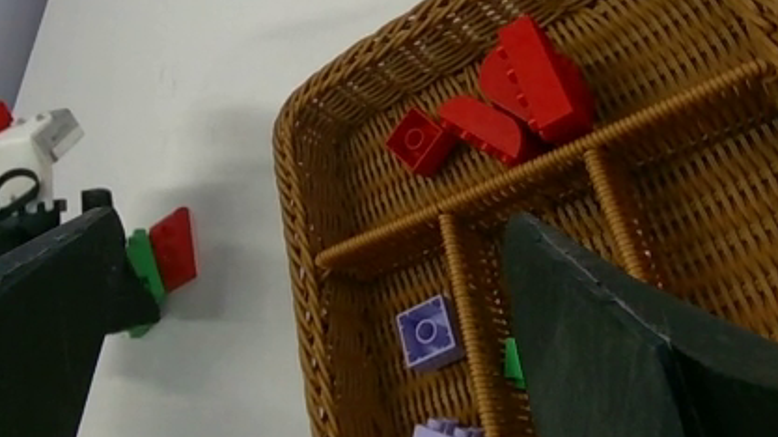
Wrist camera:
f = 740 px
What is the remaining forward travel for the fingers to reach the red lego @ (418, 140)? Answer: 20.9 centimeters
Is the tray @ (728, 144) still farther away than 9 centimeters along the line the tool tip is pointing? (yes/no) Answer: yes
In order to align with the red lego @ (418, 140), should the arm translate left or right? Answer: right
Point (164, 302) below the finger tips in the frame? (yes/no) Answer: yes
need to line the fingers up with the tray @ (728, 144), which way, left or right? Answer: right
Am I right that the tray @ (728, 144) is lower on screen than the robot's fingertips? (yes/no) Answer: no
